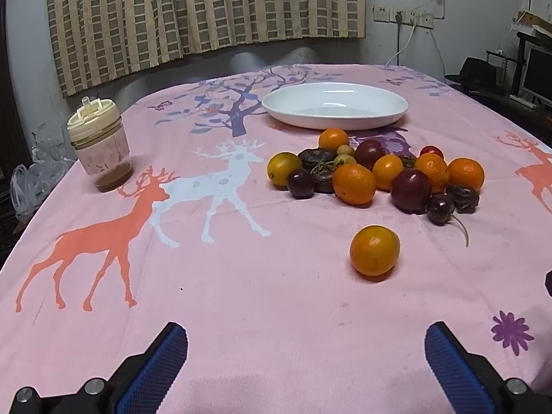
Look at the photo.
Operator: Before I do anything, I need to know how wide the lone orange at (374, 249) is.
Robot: To fit around the lone orange at (374, 249), the fingers should spread 3.6 centimetres.
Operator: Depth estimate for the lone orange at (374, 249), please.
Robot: The distance from the camera to the lone orange at (374, 249) is 19.5 centimetres.
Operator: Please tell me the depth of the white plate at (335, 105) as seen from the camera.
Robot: The estimated depth of the white plate at (335, 105) from the camera is 50.8 centimetres.
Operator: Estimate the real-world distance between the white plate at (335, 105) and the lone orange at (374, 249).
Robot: The distance separating the white plate at (335, 105) and the lone orange at (374, 249) is roughly 41.2 centimetres.
